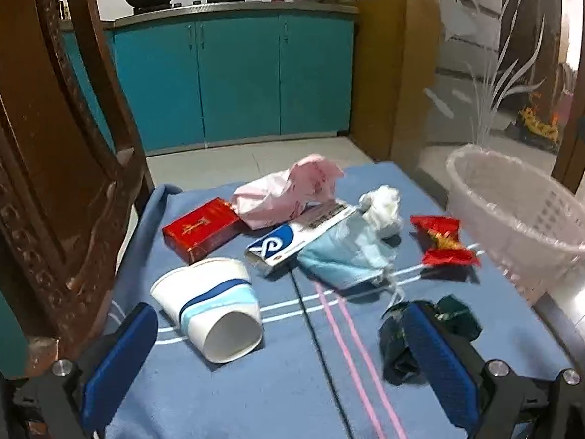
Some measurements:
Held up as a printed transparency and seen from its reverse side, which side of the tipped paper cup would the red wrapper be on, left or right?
left
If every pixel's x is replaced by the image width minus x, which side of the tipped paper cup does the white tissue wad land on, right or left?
left
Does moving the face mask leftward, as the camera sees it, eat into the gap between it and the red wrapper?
no
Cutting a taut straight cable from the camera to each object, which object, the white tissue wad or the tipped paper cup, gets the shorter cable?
the tipped paper cup
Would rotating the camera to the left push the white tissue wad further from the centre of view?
yes
